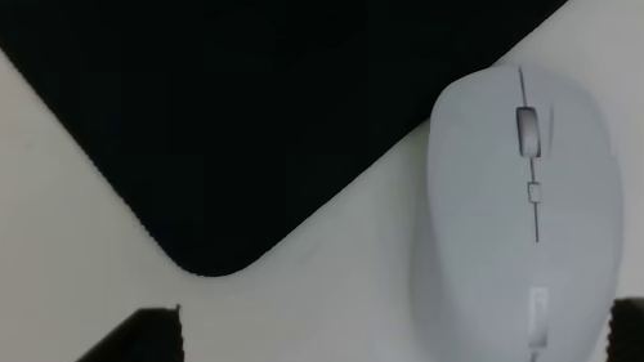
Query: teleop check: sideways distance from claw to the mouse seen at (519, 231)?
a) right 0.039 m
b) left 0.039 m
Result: a)
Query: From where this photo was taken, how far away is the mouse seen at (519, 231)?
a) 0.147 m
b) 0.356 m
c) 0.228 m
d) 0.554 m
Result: c)
